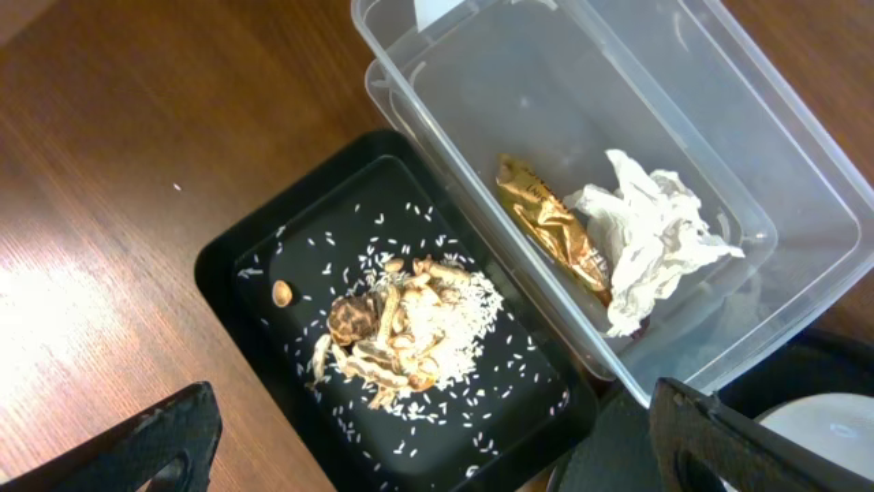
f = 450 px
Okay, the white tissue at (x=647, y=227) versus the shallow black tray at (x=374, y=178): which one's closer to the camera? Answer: The white tissue.
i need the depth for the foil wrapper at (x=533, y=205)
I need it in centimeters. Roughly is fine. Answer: It's roughly 33 centimeters from the lens.
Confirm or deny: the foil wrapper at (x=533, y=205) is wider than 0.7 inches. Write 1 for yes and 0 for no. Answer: 1
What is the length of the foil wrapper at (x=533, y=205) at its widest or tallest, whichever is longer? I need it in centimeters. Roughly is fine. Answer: That's around 12 centimeters.
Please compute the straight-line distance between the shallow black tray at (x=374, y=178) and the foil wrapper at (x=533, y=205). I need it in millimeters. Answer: 129 millimeters or so.
